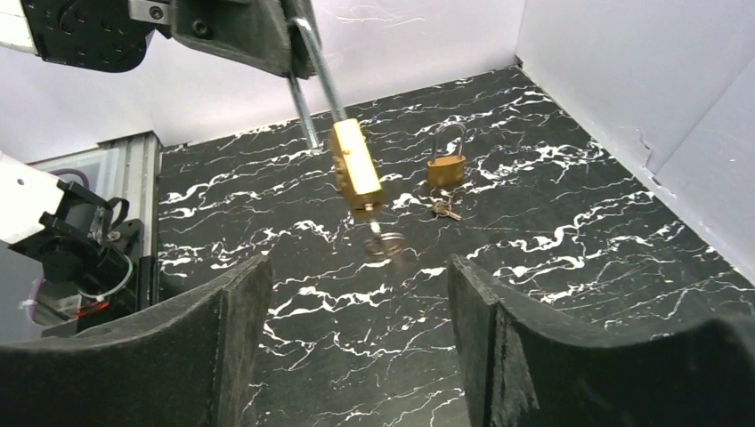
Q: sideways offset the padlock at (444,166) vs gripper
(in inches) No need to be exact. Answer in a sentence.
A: The left/right displacement of the padlock at (444,166) relative to the tool tip is 4 in to the right.
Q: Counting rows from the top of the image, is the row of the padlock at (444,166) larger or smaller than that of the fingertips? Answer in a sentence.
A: The row number is smaller for the padlock at (444,166).
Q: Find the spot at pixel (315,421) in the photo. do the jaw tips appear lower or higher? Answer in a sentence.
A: In the photo, the jaw tips appear higher than the spot at pixel (315,421).
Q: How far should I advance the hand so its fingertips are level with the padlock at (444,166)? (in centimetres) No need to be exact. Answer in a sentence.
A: Along the tool axis, the padlock at (444,166) sits beyond the tool tip by 33 cm.
